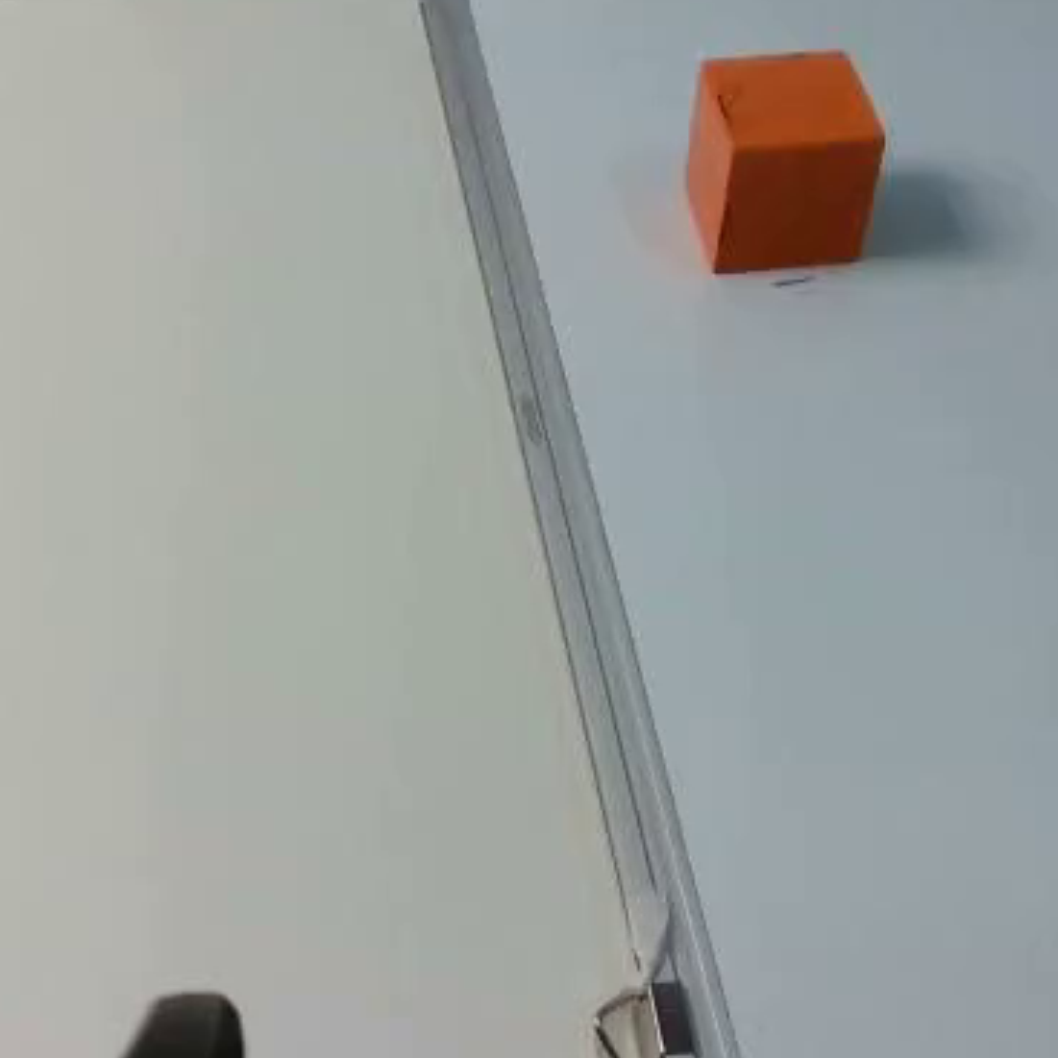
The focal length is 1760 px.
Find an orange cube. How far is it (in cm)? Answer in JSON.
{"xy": [785, 162], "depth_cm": 56.9}
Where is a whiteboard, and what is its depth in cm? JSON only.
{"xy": [918, 505], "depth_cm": 52.9}
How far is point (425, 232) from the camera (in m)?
0.63
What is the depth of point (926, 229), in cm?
61.5
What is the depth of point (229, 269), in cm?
61.9
